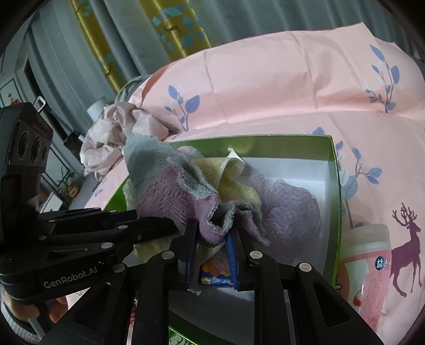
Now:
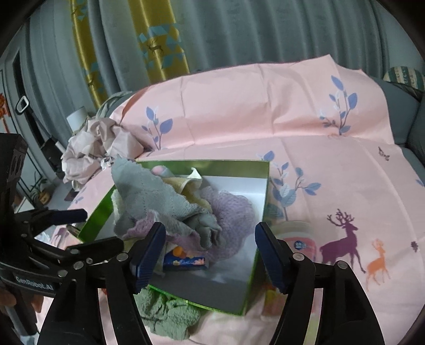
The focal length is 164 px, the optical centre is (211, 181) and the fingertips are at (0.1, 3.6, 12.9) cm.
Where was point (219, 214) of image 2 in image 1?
[270, 212]
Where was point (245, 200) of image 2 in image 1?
[307, 194]
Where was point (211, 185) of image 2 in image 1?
[258, 171]
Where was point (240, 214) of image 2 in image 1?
[300, 211]
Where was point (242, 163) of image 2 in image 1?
[295, 139]
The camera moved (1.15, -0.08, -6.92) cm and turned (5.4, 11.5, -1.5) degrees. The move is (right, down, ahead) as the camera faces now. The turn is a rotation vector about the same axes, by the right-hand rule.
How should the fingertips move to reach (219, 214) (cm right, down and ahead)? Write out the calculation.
Same point in image 1: (270, 212)
Lens distortion: too large to triangulate
Depth ≈ 21.0 cm
Right of the camera = (x - centre x) · depth / focal length = (219 - 211) · 21.0 / 164 = 1.0 cm
Down from the camera = (y - centre y) · depth / focal length = (214 - 181) · 21.0 / 164 = 4.2 cm
Offset = (right, down, depth) - fingertips = (1.0, 4.2, 21.0) - (0.1, 3.6, 12.9) = (0.9, 0.6, 8.1) cm
Between the fingers? no
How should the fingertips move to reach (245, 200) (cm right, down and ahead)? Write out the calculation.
Same point in image 1: (307, 194)
Lens distortion: too large to triangulate
Depth ≈ 22.5 cm
Right of the camera = (x - centre x) · depth / focal length = (245 - 211) · 22.5 / 164 = 4.7 cm
Down from the camera = (y - centre y) · depth / focal length = (200 - 181) · 22.5 / 164 = 2.6 cm
Offset = (right, down, depth) - fingertips = (4.7, 2.6, 22.5) - (0.1, 3.6, 12.9) = (4.6, -1.0, 9.6) cm
Between the fingers? no
